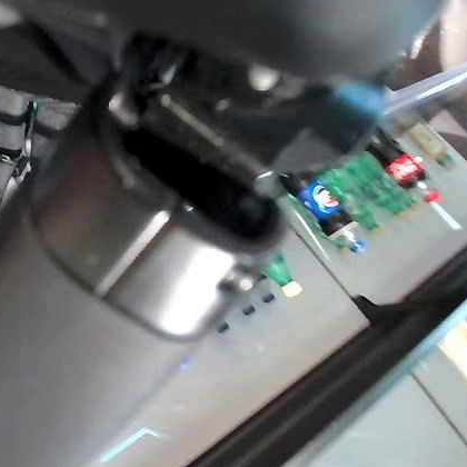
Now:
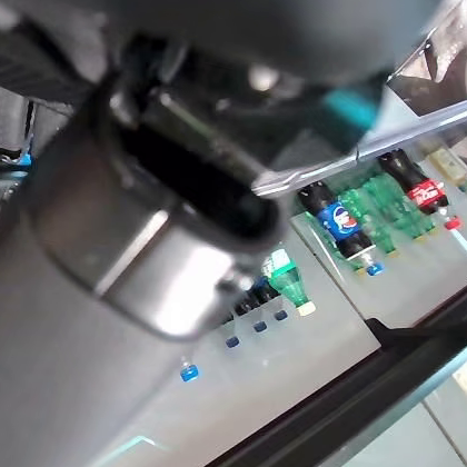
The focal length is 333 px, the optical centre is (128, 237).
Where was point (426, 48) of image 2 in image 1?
hidden
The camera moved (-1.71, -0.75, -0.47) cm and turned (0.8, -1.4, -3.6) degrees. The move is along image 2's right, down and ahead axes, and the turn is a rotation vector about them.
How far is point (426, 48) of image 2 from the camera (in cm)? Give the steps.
Match in image 1: hidden, so can't triangulate
Estimated depth ≈ 126.6 cm
